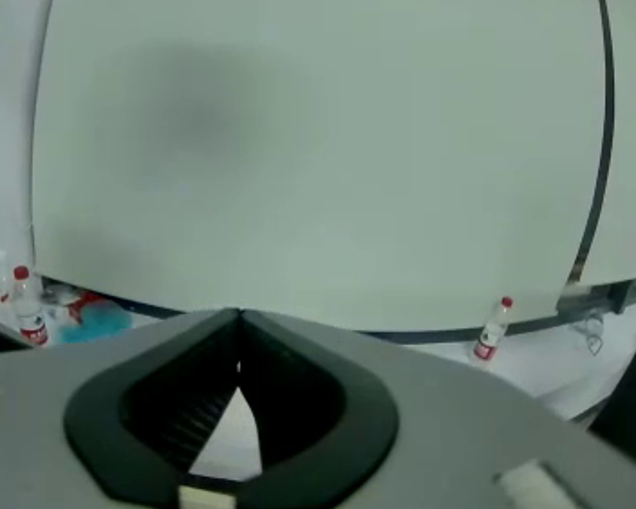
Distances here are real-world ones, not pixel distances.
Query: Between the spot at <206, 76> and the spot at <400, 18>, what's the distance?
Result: About 44 cm.
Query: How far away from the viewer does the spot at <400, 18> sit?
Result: The depth is 46 cm.
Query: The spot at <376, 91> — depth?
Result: It's 51 cm away.
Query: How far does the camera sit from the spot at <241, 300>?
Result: Around 64 cm.
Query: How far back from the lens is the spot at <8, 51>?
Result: Close to 22 cm.
